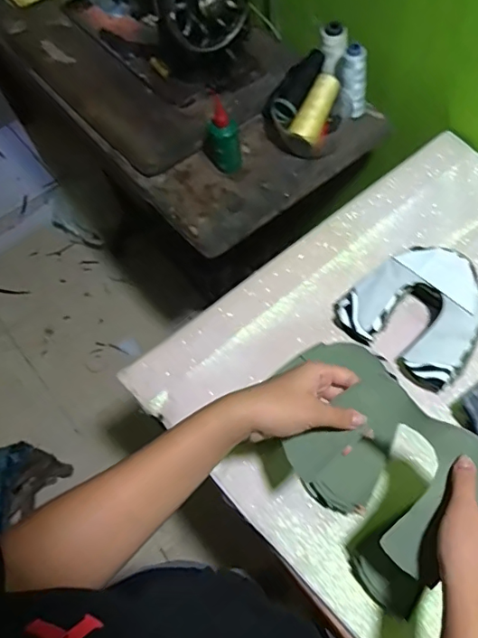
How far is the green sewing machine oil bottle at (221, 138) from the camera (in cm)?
77.9
